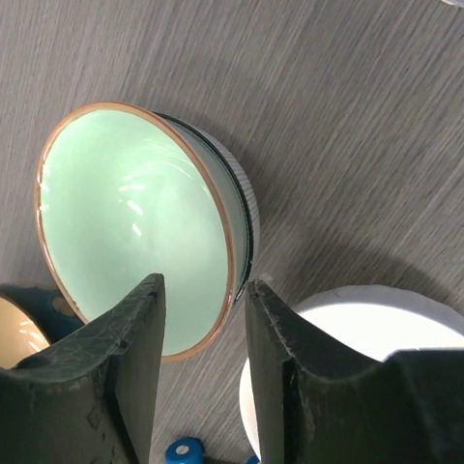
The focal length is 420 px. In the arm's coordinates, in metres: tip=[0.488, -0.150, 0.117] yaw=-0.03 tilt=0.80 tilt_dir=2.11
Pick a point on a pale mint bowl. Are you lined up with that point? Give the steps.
Pale mint bowl: at (147, 207)
Going straight down, the gripper lands at: (249, 260)
Error right in the picture ≈ -0.066 m
Error up in the picture ≈ 0.016 m
Picture right, in the arm's axes = (cos(yaw), sin(yaw)) = (cos(-0.03), sin(-0.03)) = (1.000, -0.030)
Picture up, in the arm's axes = (-sin(yaw), cos(yaw)) = (0.030, 1.000)
Move = error right · picture right + error up · picture up = -0.066 · (1.000, -0.030) + 0.016 · (0.030, 1.000) = (-0.066, 0.018) m
Goal = tip + move = (0.488, -0.150) + (-0.066, 0.018) = (0.422, -0.132) m
Distance to move = √((-0.066)² + 0.018²) = 0.068 m
Lined up (within 0.02 m)? 0.068 ≥ 0.02, so no
